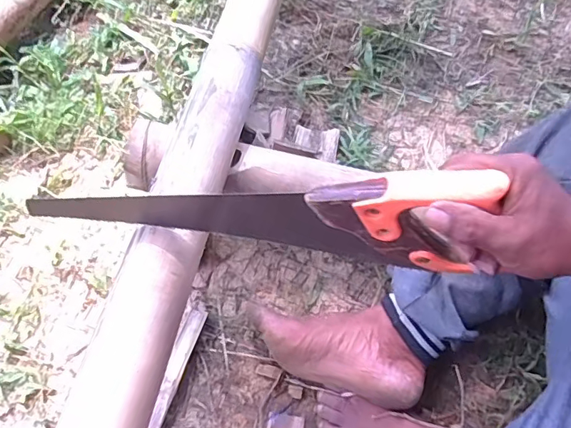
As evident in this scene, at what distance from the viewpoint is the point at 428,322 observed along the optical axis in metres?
0.533

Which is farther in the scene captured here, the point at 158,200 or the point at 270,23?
the point at 270,23

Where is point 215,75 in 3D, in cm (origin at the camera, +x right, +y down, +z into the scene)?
(-8.2, -16.2, 57.8)

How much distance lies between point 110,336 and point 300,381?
269 mm

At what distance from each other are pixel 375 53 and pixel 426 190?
0.546 m

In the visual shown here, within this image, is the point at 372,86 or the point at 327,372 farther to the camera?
the point at 372,86

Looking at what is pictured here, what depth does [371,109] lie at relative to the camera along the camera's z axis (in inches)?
31.51

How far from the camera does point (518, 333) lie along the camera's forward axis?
0.625m

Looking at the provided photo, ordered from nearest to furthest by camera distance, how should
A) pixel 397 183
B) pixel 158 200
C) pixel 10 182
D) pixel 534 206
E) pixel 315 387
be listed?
pixel 534 206, pixel 397 183, pixel 158 200, pixel 315 387, pixel 10 182

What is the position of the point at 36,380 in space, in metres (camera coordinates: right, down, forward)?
(-0.309, 0.207, 0.619)

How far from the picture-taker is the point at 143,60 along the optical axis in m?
0.846

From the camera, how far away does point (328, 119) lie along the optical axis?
0.792 m

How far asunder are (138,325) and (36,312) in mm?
301

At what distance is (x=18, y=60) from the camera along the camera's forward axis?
0.824 meters

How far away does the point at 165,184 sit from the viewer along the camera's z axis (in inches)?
19.95

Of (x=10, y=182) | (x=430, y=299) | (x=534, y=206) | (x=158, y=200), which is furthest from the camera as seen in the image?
(x=10, y=182)

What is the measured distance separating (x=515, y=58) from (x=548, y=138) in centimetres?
41.5

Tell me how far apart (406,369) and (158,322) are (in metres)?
0.278

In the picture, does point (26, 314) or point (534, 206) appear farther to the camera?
point (26, 314)

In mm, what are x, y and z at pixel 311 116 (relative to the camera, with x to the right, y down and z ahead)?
(42, -156, 792)

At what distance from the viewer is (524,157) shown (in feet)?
1.085

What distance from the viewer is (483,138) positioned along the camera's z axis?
78.1 centimetres

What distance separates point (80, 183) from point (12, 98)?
0.213 metres
